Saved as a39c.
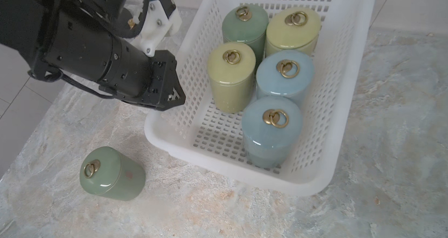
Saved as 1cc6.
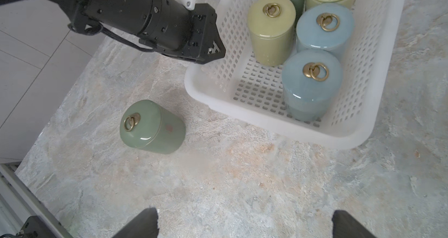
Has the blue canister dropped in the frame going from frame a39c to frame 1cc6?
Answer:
no
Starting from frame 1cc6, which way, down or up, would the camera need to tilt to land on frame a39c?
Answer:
up
